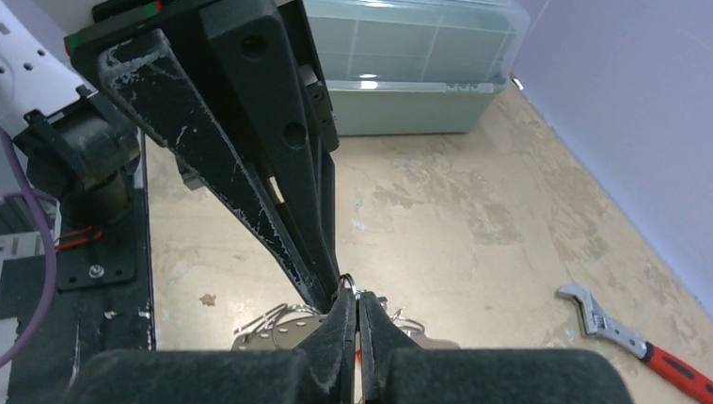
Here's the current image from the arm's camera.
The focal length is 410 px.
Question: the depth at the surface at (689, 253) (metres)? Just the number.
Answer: 0.606

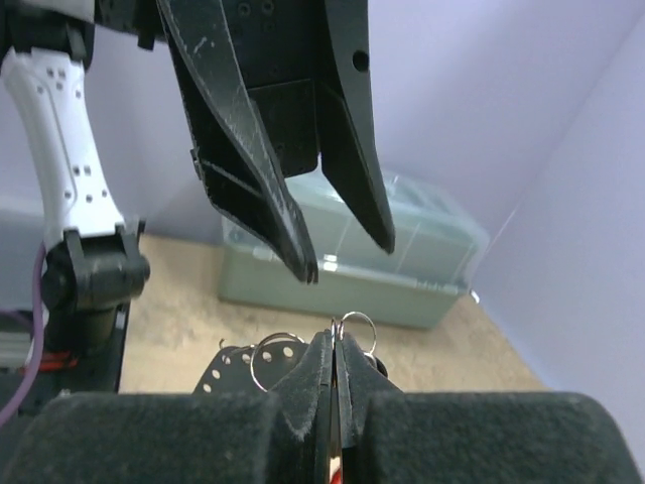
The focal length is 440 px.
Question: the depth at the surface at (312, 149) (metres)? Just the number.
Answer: 0.226

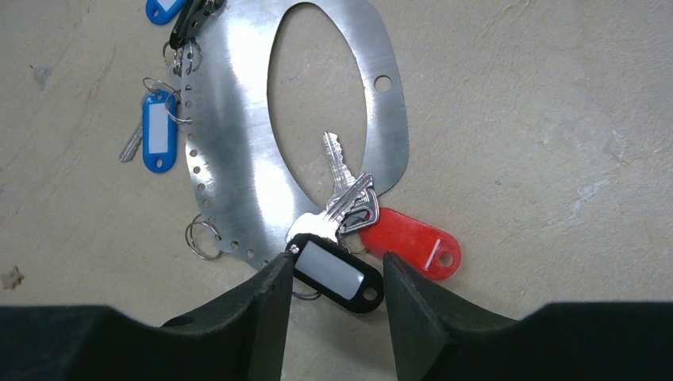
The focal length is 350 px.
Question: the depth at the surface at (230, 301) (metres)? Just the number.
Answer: 0.094

